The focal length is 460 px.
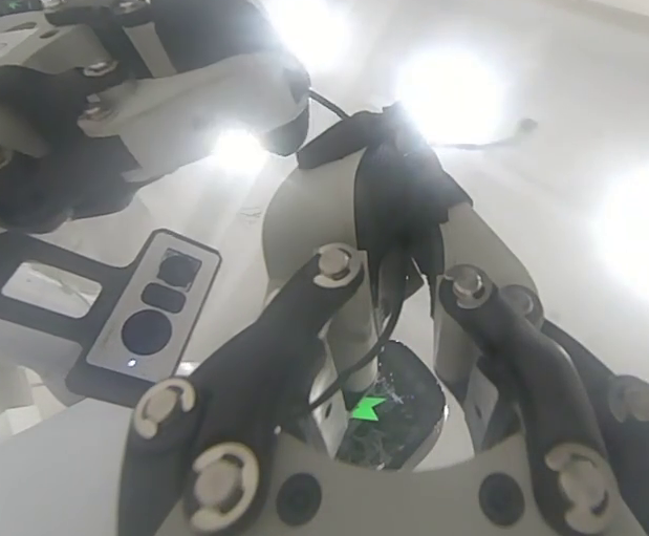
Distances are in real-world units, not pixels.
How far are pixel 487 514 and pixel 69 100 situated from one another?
4.91 inches

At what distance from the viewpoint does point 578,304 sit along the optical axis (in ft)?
11.972

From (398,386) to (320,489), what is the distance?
0.674m

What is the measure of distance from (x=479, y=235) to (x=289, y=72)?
0.218 feet

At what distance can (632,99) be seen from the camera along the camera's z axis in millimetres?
3217

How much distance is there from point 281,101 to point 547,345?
9.0cm

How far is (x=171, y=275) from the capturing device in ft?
0.741

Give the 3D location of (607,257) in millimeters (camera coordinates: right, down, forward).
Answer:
(2288, -82, 3476)

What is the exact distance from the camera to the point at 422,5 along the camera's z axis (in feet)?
13.812

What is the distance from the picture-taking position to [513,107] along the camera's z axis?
12.424 ft

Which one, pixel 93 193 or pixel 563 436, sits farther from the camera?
pixel 93 193

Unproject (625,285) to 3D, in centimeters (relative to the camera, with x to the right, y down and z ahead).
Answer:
(238.1, 14.0, 342.5)

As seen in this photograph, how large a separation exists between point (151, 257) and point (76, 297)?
0.099 ft

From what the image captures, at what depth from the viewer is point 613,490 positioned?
6.3 cm

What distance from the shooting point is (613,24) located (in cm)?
323.1

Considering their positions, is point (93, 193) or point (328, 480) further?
point (93, 193)

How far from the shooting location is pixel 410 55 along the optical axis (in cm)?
431.9

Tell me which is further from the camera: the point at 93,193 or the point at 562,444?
the point at 93,193

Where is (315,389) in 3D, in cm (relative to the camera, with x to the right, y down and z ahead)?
(0.0, 2.0, 9.2)

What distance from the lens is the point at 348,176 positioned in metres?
0.114
